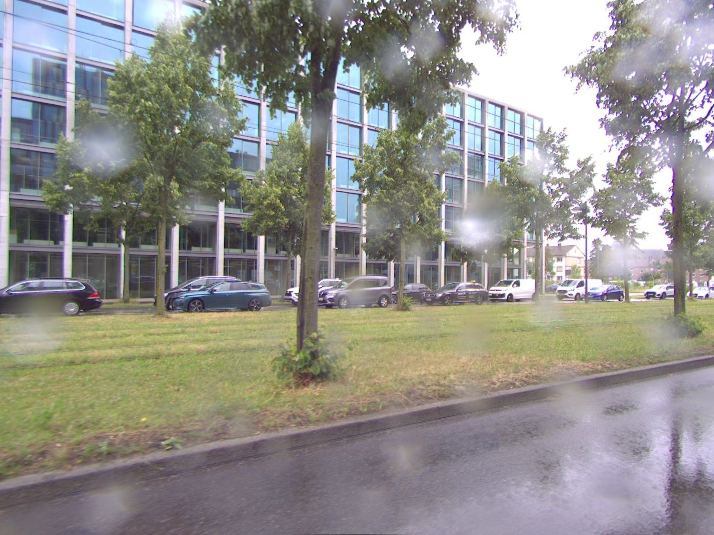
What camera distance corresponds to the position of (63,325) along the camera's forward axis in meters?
12.4

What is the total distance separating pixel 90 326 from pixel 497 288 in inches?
1204

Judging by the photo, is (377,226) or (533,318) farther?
(377,226)

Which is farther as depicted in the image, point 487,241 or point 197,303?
point 487,241

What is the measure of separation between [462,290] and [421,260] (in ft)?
81.2

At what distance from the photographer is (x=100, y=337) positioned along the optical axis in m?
9.65

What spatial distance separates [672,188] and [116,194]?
25.9 meters

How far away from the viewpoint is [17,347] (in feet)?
26.9

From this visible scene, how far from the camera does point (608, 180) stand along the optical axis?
30.9m

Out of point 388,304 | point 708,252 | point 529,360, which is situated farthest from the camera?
point 708,252

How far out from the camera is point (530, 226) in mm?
26400

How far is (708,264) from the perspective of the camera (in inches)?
2649

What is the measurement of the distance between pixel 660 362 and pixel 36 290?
1980 cm

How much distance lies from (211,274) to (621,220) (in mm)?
33667

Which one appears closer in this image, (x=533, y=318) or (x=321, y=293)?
(x=321, y=293)

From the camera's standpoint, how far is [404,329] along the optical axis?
11367mm

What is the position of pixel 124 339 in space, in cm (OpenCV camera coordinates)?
(-494, 146, 934)

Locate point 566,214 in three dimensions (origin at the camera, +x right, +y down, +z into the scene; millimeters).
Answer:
(12919, -3156, 27135)

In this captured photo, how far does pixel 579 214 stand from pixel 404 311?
2163 cm

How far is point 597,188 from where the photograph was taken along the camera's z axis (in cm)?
3153

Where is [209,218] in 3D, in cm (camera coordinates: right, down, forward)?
(-1314, -420, 3916)

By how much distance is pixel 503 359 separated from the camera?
7.17 m

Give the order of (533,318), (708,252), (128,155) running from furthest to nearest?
(708,252) > (533,318) > (128,155)
